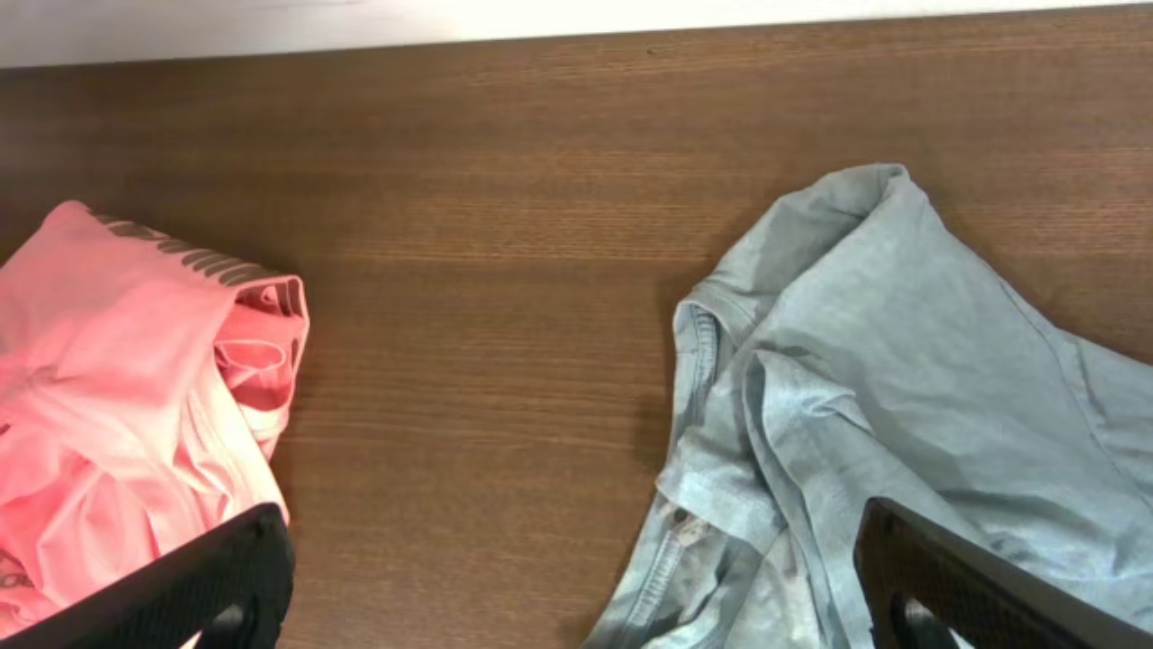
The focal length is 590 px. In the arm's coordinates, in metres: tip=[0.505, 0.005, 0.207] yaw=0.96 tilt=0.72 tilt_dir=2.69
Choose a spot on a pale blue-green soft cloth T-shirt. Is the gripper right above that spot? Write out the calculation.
Pale blue-green soft cloth T-shirt: at (883, 381)
Spot straight below the gripper: (629, 495)
Error right in the picture ≈ 0.125 m
Error up in the picture ≈ 0.056 m
Picture right, in the arm's axes = (cos(yaw), sin(yaw)) = (cos(0.96), sin(0.96)) = (0.574, 0.819)
Picture up, in the arm's axes = (-sin(yaw), cos(yaw)) = (-0.819, 0.574)
Move = error right · picture right + error up · picture up = 0.125 · (0.574, 0.819) + 0.056 · (-0.819, 0.574) = (0.026, 0.135) m
New position = tip + move = (0.505, 0.005) + (0.026, 0.135) = (0.531, 0.140) m
Length of the move = √(0.026² + 0.135²) = 0.137 m
Lined up (within 0.02 m)? 0.137 ≥ 0.02, so no
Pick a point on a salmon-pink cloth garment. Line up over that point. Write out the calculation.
Salmon-pink cloth garment: at (154, 330)
Spot straight below the gripper: (629, 495)
Error right in the picture ≈ -0.232 m
Error up in the picture ≈ 0.075 m
Picture right, in the arm's axes = (cos(yaw), sin(yaw)) = (cos(0.96), sin(0.96)) = (0.574, 0.819)
Picture up, in the arm's axes = (-sin(yaw), cos(yaw)) = (-0.819, 0.574)
Move = error right · picture right + error up · picture up = -0.232 · (0.574, 0.819) + 0.075 · (-0.819, 0.574) = (-0.195, -0.147) m
New position = tip + move = (0.505, 0.005) + (-0.195, -0.147) = (0.310, -0.142) m
Length of the move = √((-0.195)² + (-0.147)²) = 0.244 m
Lined up before moving (within 0.02 m)? 0.244 ≥ 0.02, so no
